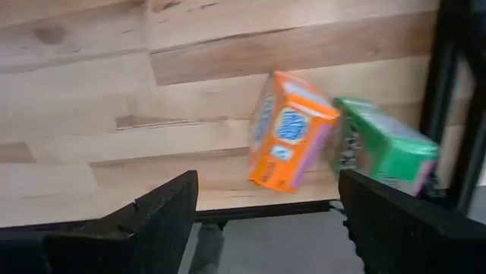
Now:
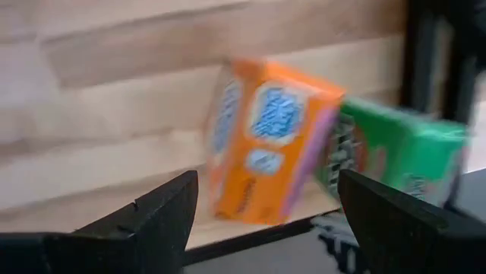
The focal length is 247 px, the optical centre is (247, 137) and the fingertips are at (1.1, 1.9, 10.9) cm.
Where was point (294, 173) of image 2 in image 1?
[300, 162]
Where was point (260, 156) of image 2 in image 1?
[280, 149]
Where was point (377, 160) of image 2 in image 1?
[369, 161]
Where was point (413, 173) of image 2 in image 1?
[388, 173]
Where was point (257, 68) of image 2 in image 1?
[283, 96]
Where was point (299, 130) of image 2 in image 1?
[304, 137]
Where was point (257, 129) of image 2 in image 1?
[279, 132]
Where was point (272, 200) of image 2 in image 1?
[285, 177]
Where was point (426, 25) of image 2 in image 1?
[447, 56]
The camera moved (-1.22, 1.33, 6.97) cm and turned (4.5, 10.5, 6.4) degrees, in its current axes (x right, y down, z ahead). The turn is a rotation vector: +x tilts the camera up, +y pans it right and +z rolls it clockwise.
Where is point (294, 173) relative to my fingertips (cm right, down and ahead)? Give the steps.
Match in image 1: (300, 162)
Lens distortion: small
Without the rotation = (300, 162) rotated by (-4.5, -10.5, -6.4) degrees = (258, 177)
Shift in x = 258 - 294 = -36 px
Pixels from centre = 258 - 247 = 11 px
Depth = (focal length * move right - pixels from centre * move ahead) / shift = (247 * (-1.22) - 11 * 6.97) / (-36) = (-301.34 - 76.67) / (-36) = -378.01 / (-36) = 10.5 cm
Right of the camera = (x - centre x) * depth / focal length = (294 - 247) * 10.5 / 247 = 2.0 cm
Down from the camera = (y - centre y) * depth / focal length = (173 - 137) * 10.5 / 247 = 1.5 cm
From the fingertips = (right, down, depth) - fingertips = (2.0, 1.5, 10.5) - (1.1, 1.9, 10.9) = (0.9, -0.4, -0.4) cm
Between the fingers? yes
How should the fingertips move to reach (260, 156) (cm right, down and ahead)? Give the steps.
Match in image 1: (280, 149)
Lens distortion: small
Without the rotation = (280, 149) rotated by (-4.5, -10.5, -6.4) degrees = (237, 167)
Shift in x = 237 - 260 = -23 px
Pixels from centre = 237 - 247 = -10 px
Depth = (focal length * move right - pixels from centre * move ahead) / shift = (247 * (-1.22) - (-10) * 6.97) / (-23) = (-301.34 - (-69.7)) / (-23) = -231.64 / (-23) = 10.1 cm
Right of the camera = (x - centre x) * depth / focal length = (260 - 247) * 10.1 / 247 = 0.5 cm
Down from the camera = (y - centre y) * depth / focal length = (156 - 137) * 10.1 / 247 = 0.8 cm
From the fingertips = (right, down, depth) - fingertips = (0.5, 0.8, 10.1) - (1.1, 1.9, 10.9) = (-0.6, -1.1, -0.8) cm
Between the fingers? maybe
